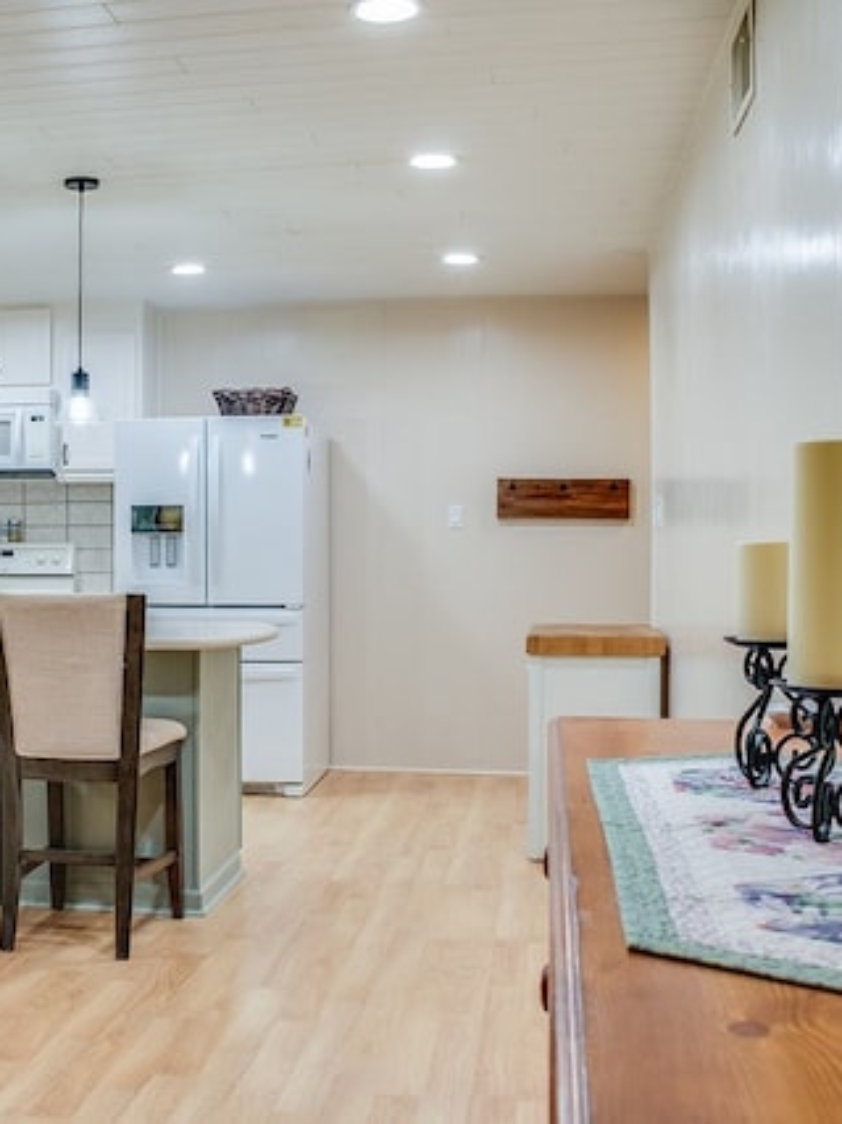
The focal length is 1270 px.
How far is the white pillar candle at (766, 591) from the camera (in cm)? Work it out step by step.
Edge pixels: (763, 541), (763, 642)
Real size ≈ 12.6 cm
Apparent size = 642 − 541 = 101 px
Depth = focal length × real size ÷ apparent size = 1270 × 12.6 ÷ 101 = 158.4 cm
